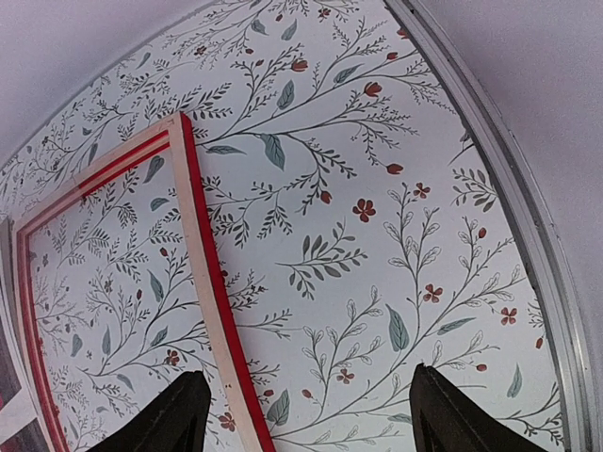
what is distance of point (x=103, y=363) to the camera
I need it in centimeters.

27.4 cm

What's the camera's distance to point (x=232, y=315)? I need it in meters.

0.244 m

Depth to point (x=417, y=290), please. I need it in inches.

8.5 in

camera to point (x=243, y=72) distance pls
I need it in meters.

0.289 m

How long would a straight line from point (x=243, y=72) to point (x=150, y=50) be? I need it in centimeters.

16.5 cm

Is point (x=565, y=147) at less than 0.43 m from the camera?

yes

